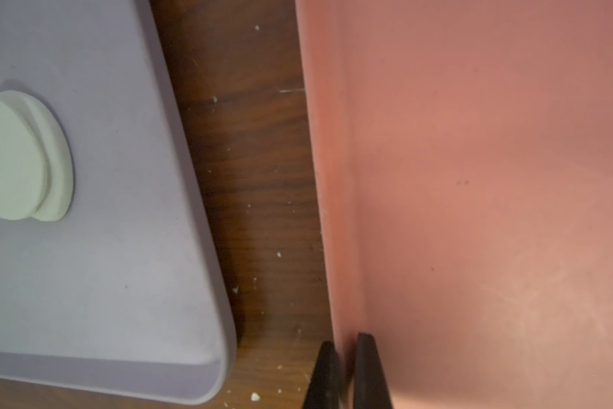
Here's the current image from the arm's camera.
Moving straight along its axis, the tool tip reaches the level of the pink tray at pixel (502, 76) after 13 mm.
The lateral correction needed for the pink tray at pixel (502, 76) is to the right.
